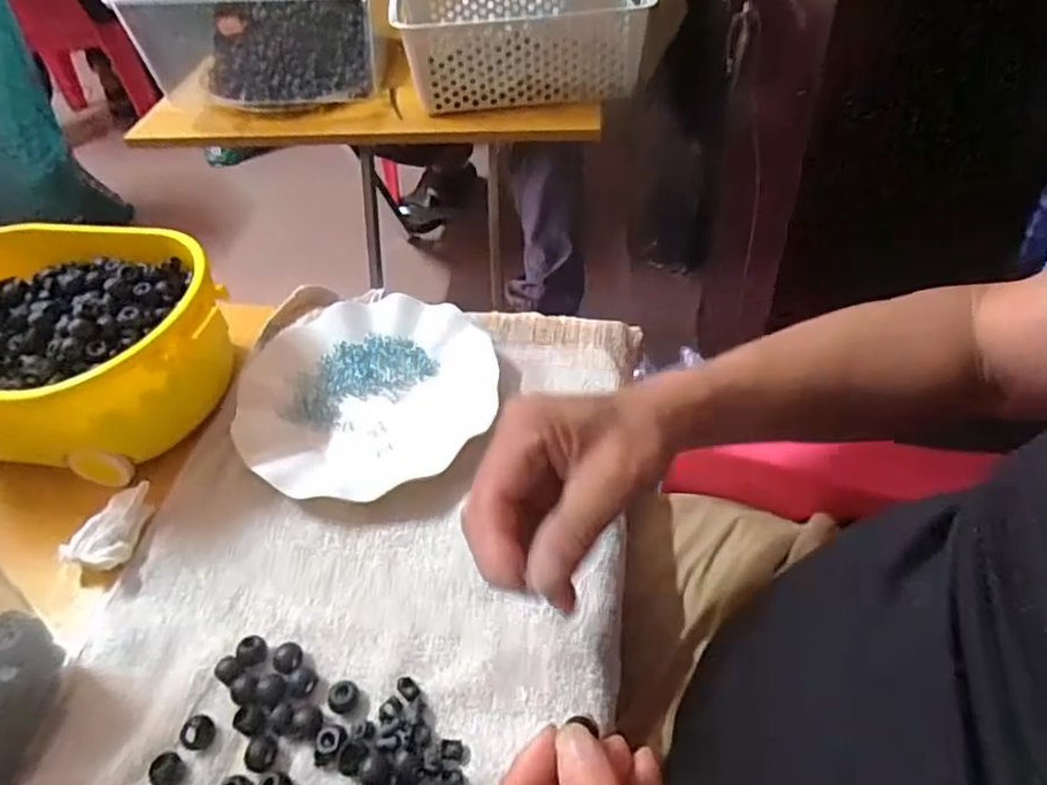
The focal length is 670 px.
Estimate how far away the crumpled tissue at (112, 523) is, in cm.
42.0
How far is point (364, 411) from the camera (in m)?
0.485
